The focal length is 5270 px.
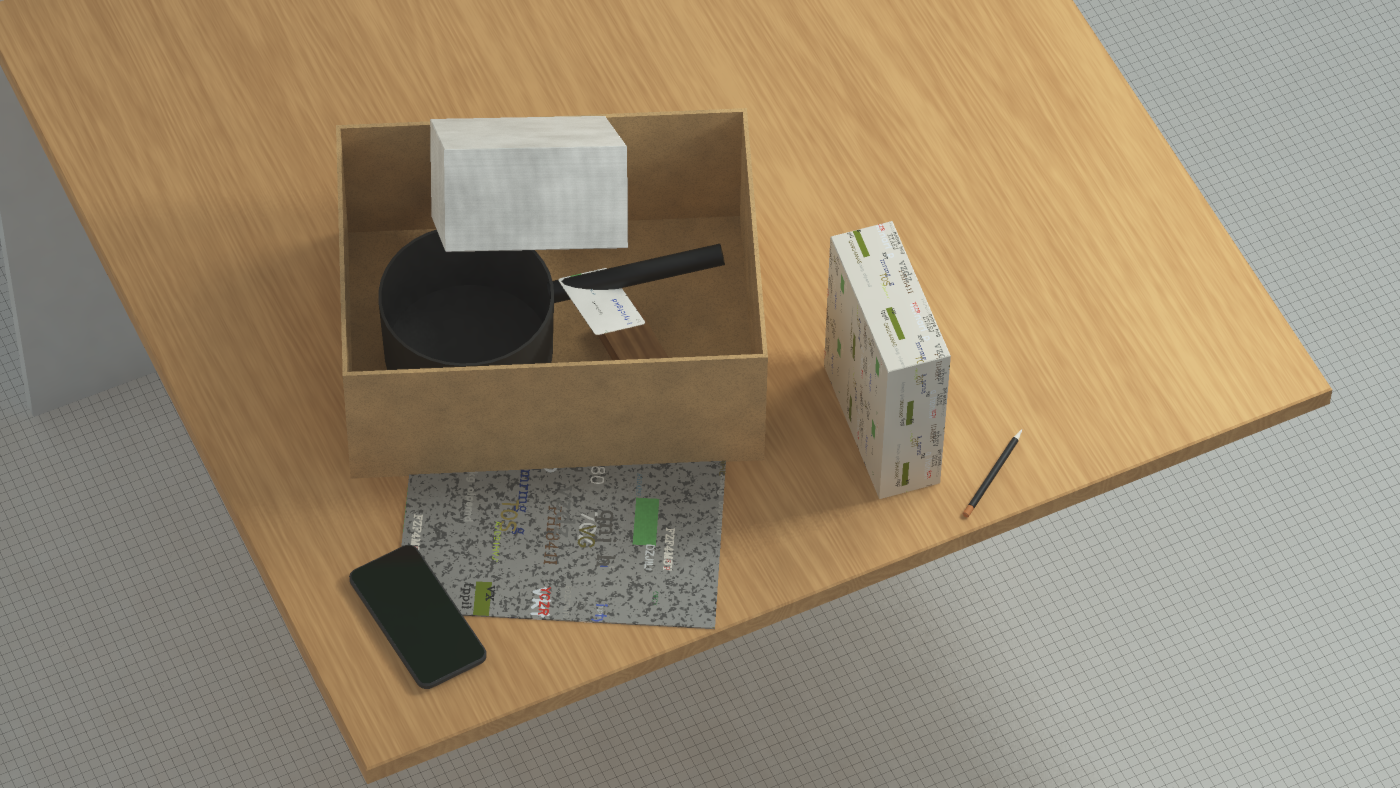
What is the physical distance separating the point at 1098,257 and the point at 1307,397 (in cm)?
26.0

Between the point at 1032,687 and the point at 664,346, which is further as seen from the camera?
the point at 1032,687

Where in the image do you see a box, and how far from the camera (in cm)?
[886, 359], 491.3 cm

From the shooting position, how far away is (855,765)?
5.746m

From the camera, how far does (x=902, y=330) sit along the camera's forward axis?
16.184 feet

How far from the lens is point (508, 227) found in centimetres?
490.9

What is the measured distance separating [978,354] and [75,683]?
1197 millimetres

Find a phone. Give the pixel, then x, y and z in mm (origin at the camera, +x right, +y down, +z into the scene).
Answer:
(417,616), at (-267, 210, 4981)

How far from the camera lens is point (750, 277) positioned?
5.126 meters

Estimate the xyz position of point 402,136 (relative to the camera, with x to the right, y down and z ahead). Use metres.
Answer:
(-0.290, -0.251, 5.134)

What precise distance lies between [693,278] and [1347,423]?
3.603 feet

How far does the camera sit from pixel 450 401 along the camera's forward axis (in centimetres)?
499.1

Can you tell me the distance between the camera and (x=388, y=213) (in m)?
5.232

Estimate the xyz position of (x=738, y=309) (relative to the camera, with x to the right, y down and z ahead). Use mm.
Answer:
(38, -83, 5203)

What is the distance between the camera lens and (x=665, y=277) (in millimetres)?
5099

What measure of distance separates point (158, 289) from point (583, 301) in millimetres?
443

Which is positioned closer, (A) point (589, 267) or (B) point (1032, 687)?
(A) point (589, 267)

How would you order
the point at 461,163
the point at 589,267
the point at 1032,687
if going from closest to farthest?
the point at 461,163, the point at 589,267, the point at 1032,687

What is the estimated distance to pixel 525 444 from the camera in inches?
199.06
